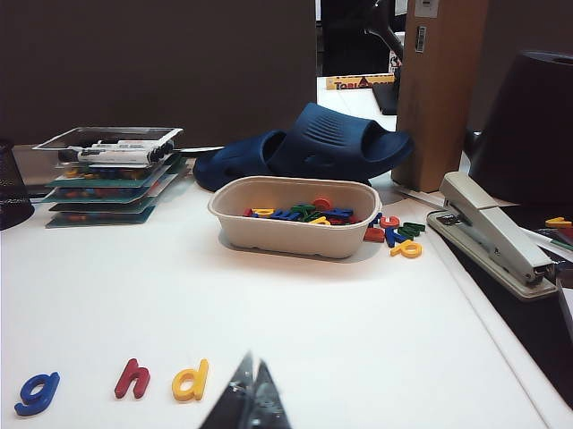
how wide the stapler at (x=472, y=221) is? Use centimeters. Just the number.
5.1
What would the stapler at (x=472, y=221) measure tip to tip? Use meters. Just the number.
0.147
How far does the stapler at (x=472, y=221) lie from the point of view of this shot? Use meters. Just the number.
0.423
